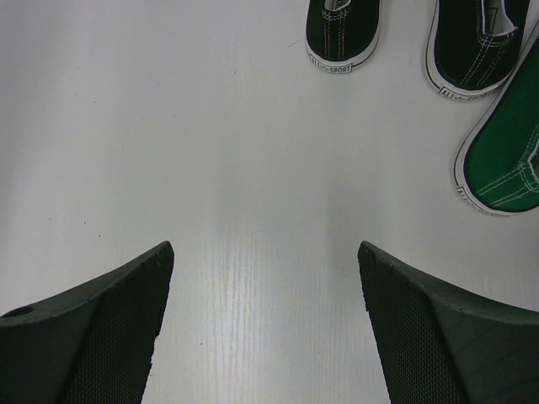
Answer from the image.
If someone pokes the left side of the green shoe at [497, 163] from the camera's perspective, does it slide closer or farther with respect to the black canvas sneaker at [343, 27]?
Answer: farther
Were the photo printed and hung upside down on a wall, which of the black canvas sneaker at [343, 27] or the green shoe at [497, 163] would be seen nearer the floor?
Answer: the black canvas sneaker
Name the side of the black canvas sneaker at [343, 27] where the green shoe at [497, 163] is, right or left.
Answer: right
